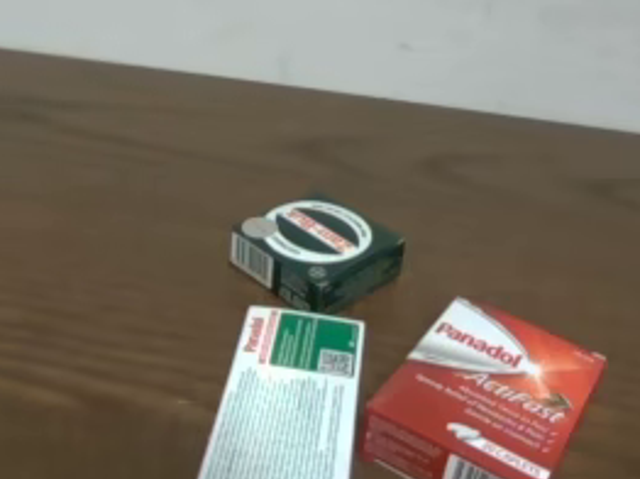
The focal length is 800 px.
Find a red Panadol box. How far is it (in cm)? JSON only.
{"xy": [477, 406], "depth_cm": 30.1}
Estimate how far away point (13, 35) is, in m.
0.598
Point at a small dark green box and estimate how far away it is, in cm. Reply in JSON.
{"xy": [316, 250], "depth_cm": 38.1}
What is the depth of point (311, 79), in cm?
60.2
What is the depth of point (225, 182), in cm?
47.7
